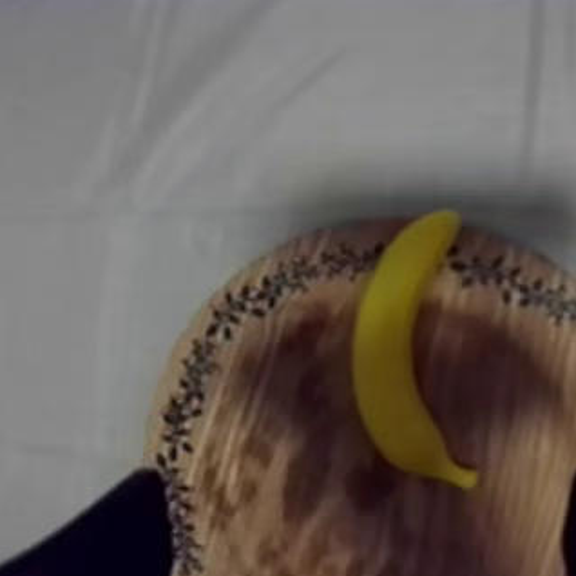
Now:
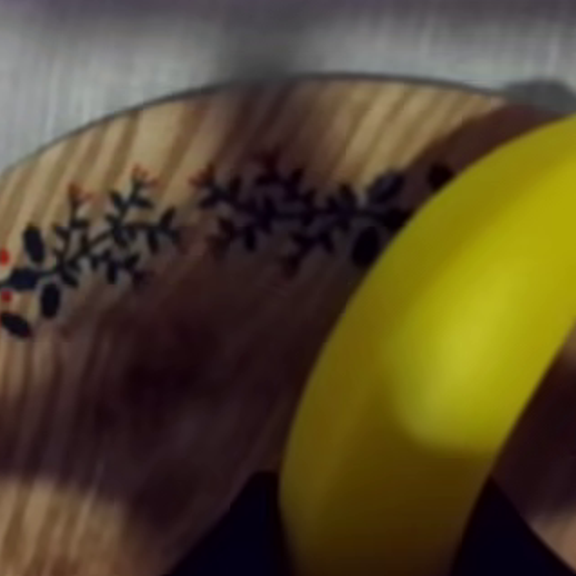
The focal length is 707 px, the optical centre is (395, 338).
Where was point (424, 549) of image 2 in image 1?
[390, 329]
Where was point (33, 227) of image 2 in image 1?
[266, 276]
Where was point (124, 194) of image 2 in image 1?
[297, 262]
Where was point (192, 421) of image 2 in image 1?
[323, 341]
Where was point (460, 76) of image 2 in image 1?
[400, 214]
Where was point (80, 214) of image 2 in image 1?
[282, 270]
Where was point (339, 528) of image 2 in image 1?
[365, 326]
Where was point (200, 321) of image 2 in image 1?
[325, 302]
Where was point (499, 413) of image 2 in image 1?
[404, 286]
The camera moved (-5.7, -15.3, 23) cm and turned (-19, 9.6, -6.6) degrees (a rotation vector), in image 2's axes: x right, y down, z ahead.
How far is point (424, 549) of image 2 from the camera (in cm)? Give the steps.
In image 1: (390, 329)
Lens distortion: too large to triangulate
Depth by eye ≈ 9.8 cm
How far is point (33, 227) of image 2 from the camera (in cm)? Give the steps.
In image 1: (266, 276)
Lens distortion: too large to triangulate
Depth by eye ≈ 12.1 cm
